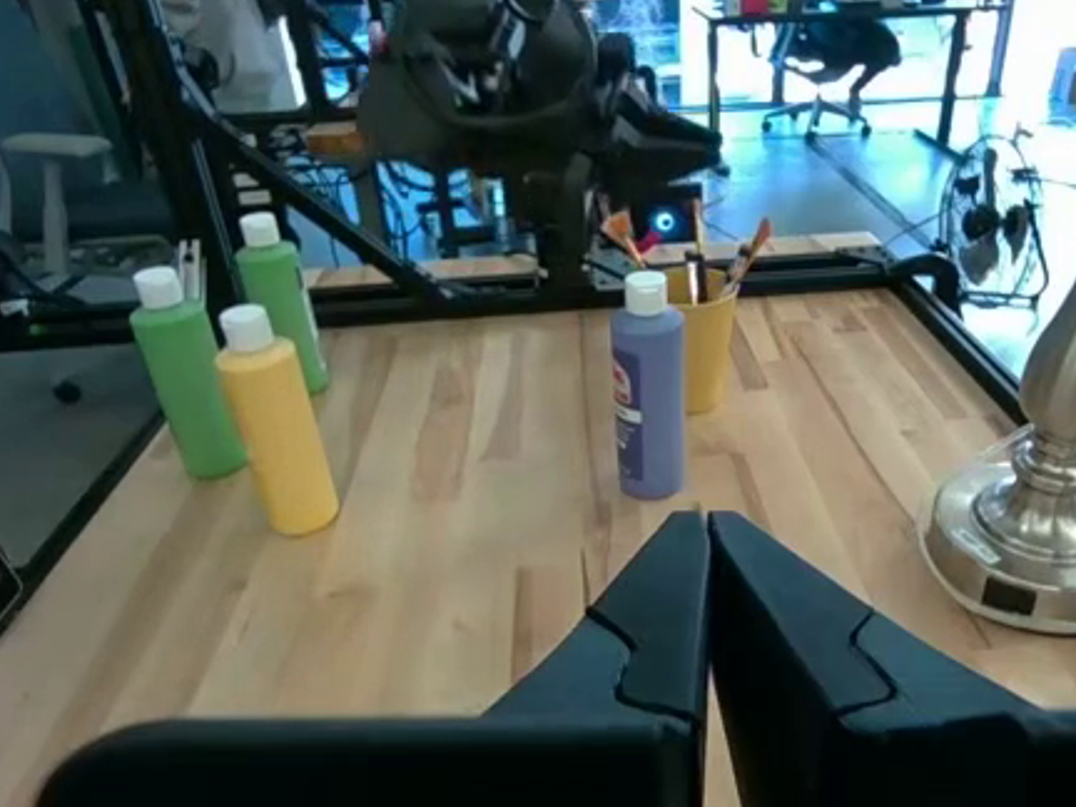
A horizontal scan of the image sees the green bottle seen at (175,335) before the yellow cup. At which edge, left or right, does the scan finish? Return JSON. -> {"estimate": "right"}
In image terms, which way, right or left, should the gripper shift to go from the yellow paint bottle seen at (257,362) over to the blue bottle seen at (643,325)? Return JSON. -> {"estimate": "right"}
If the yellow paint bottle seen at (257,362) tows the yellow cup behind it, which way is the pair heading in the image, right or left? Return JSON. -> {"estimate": "left"}
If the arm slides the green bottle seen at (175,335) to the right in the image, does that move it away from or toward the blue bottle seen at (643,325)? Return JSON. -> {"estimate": "toward"}
